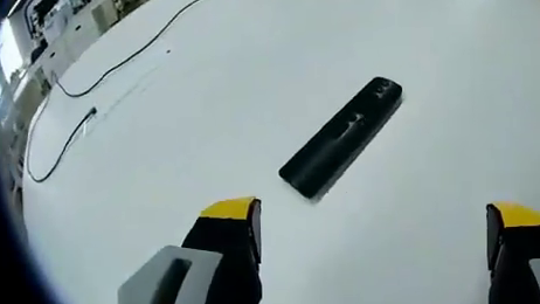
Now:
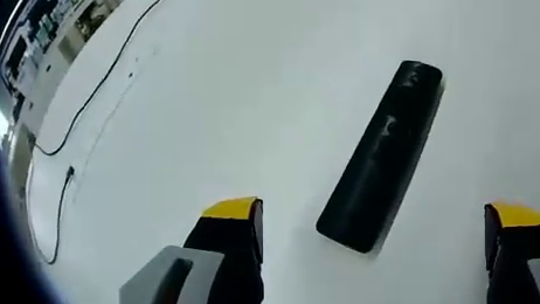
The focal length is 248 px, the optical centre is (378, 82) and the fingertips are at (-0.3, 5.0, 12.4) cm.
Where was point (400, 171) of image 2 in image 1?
[350, 150]
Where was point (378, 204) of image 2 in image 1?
[327, 166]
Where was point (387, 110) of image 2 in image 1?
[354, 109]
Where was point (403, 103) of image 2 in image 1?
[368, 106]
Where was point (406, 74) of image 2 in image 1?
[375, 86]
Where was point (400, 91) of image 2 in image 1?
[367, 98]
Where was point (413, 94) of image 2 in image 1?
[378, 101]
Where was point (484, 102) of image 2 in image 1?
[434, 116]
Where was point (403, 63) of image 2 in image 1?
[375, 78]
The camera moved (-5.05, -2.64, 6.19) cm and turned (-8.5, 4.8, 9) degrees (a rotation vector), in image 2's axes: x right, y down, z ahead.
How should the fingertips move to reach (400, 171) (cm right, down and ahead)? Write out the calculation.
Match in image 1: (350, 150)
Lens distortion: small
Without the rotation = (350, 150) rotated by (8.5, -4.8, -9) degrees = (338, 117)
Parallax in x = 338 − 400 = -62 px
Pixels from centre = 338 − 378 = -40 px
Depth = (focal length × move right − pixels from centre × move ahead) ÷ parallax = (248 × (-5.05) − (-40) × 6.19) ÷ (-62) = (-1252.4 − (-247.6)) ÷ (-62) = -1004.8 ÷ (-62) = 16.2 cm
Right of the camera ≈ 1.5 cm
Down from the camera ≈ 6.1 cm
Offset = (right, down, depth) − fingertips = (1.5, 6.1, 16.2) − (-0.3, 5.0, 12.4) = (1.8, 1.1, 3.8) cm
Would the fingertips close on that exact spot? no
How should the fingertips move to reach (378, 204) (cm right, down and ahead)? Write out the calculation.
Match in image 1: (327, 166)
Lens distortion: significant, but it mostly cancels in the depth
Without the rotation = (327, 166) rotated by (8.5, -4.8, -9) degrees = (318, 136)
Parallax in y = 136 − 204 = -68 px
Pixels from centre = 136 − 82 = 54 px
Depth = (focal length × move down − pixels from centre × move ahead) ÷ parallax = (248 × (-2.64) − 54 × 6.19) ÷ (-68) = (-654.72 − 334.26) ÷ (-68) = -988.98 ÷ (-68) = 14.5 cm
Right of the camera ≈ 0.0 cm
Down from the camera ≈ 7.7 cm
Offset = (right, down, depth) − fingertips = (0.0, 7.7, 14.5) − (-0.3, 5.0, 12.4) = (0.3, 2.7, 2.1) cm
Would the fingertips close on that exact spot? no
